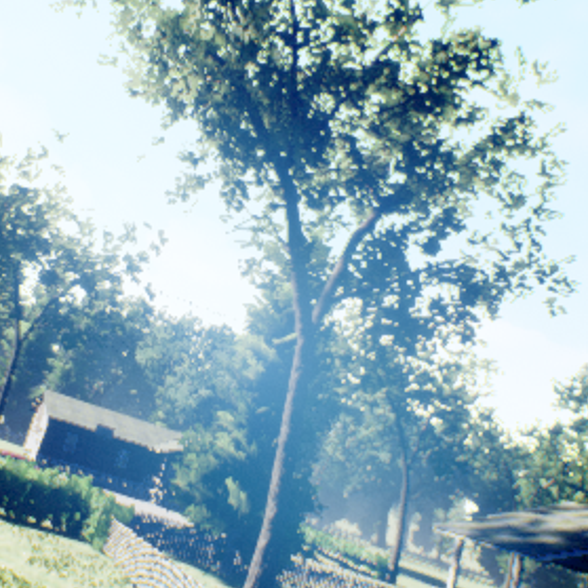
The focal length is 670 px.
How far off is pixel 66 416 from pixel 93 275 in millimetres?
16705

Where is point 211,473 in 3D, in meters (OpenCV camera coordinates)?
(-3.93, 8.06, 30.47)

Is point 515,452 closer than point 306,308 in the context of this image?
No

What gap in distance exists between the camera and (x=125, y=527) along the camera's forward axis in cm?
2341

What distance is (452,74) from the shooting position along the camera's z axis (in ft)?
48.2

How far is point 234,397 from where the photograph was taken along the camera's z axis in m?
31.8

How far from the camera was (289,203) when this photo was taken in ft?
66.3

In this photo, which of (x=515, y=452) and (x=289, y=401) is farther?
(x=515, y=452)

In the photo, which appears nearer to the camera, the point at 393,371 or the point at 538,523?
the point at 538,523

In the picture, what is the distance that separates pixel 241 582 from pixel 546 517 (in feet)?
41.4

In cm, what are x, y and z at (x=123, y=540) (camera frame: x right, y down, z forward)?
(-609, 859, 2312)

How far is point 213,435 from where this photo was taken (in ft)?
104

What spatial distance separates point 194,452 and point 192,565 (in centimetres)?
481

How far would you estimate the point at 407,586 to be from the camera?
56812 millimetres

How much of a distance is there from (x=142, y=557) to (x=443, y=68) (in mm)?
16418

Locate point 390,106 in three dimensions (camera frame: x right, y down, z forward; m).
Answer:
(2.40, -5.00, 18.43)

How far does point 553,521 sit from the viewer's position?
23.9 metres

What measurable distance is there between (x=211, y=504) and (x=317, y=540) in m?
32.5

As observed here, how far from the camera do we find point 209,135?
854 inches

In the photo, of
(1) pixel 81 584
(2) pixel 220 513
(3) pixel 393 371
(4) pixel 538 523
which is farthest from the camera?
(3) pixel 393 371

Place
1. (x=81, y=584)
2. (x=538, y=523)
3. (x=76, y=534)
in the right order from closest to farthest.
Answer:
(x=81, y=584) < (x=538, y=523) < (x=76, y=534)

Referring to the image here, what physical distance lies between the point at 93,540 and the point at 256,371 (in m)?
9.96

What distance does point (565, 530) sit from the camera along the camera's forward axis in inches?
897
